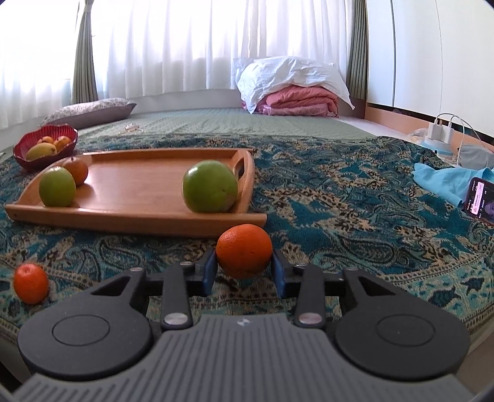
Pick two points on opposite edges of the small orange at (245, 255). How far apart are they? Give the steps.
True size ≈ 3.0 cm
Edges: (236, 225), (252, 276)
Size in the image = √((252 - 236)² + (276 - 225)²) = 53 px
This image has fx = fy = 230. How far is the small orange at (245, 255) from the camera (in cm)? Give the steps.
Distance from the camera = focal length × true size / size in the image = 230 × 3.0 / 53 = 13.0 cm
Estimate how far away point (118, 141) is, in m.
0.62
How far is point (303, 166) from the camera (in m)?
0.41
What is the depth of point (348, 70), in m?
1.48
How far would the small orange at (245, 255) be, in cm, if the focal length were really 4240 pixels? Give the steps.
Distance from the camera = focal length × true size / size in the image = 4240 × 3.0 / 53 = 240.0 cm
